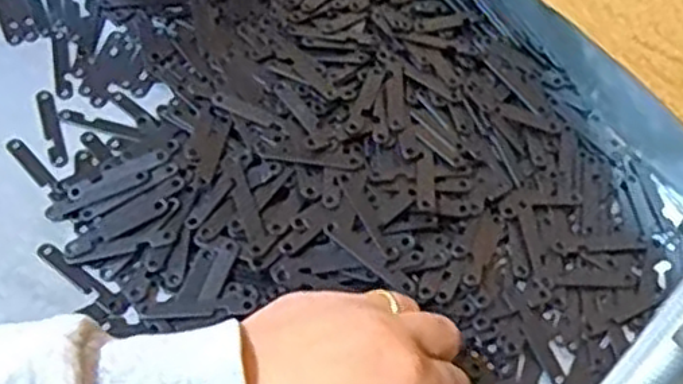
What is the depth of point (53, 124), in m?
0.439
